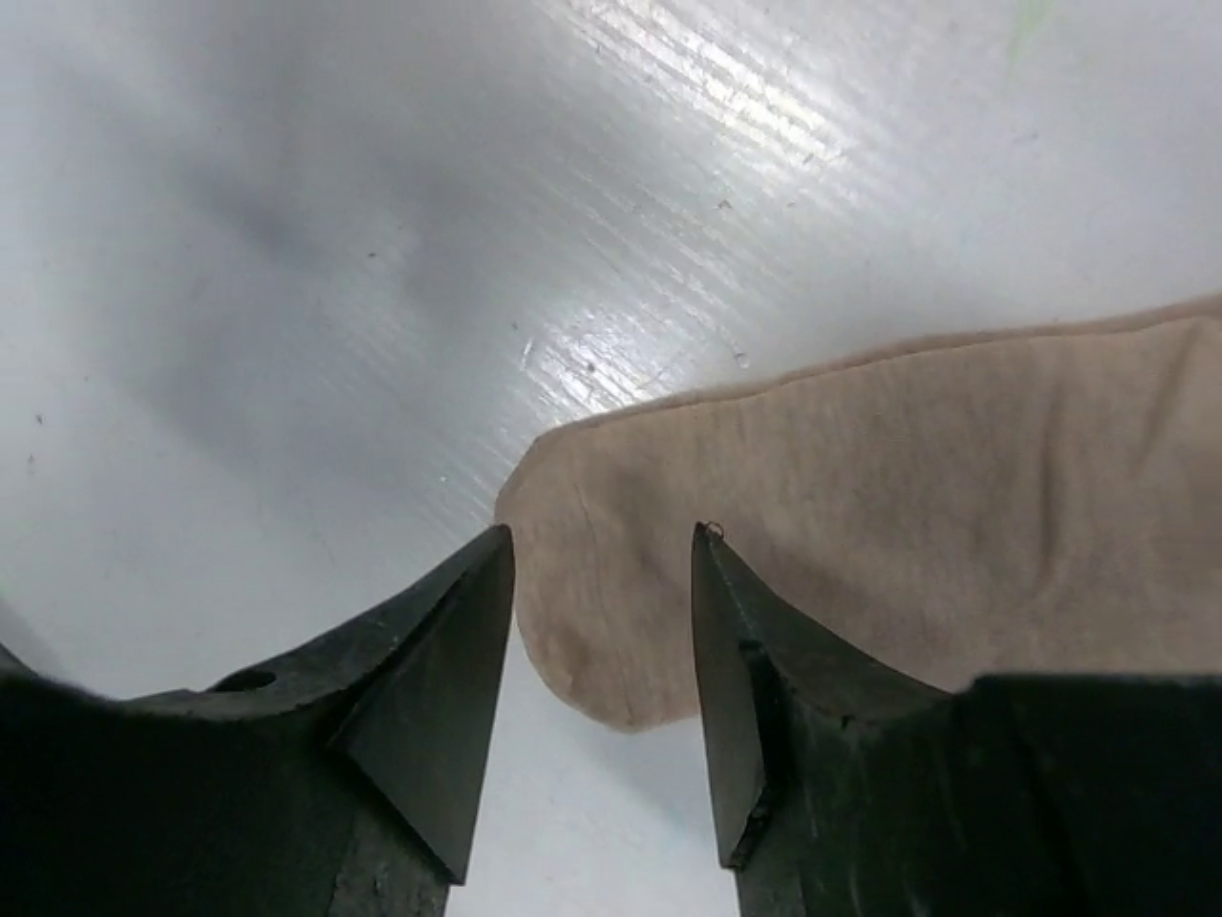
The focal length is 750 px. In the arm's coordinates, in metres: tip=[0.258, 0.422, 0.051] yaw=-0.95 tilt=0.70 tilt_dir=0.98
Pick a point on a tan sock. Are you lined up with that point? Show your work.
Tan sock: at (974, 501)
Going straight down, the gripper lands at: (644, 503)
Offset right in the picture: about 0.073 m
Offset up in the picture: about 0.006 m
Picture right, in the arm's axes = (cos(yaw), sin(yaw)) = (cos(-0.95), sin(-0.95)) = (0.582, -0.813)
Picture up, in the arm's axes = (-sin(yaw), cos(yaw)) = (0.813, 0.582)
Move = offset right * picture right + offset up * picture up = 0.073 * (0.582, -0.813) + 0.006 * (0.813, 0.582) = (0.047, -0.056) m
Target = tip + move = (0.258, 0.422) + (0.047, -0.056) = (0.305, 0.366) m
Length of the move = sqrt(0.047^2 + (-0.056)^2) = 0.073 m
Lined up (within 0.02 m)? 0.073 >= 0.02, so no
